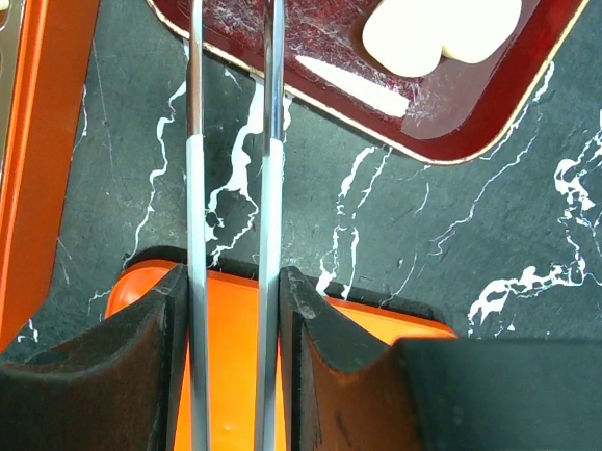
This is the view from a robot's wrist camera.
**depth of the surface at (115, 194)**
0.204 meters

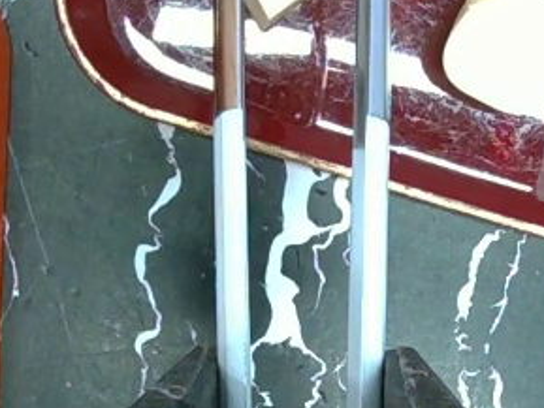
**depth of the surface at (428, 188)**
0.216 meters

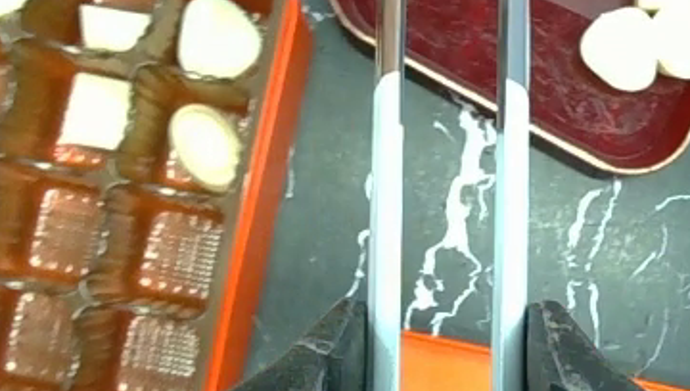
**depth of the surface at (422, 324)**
0.353 meters

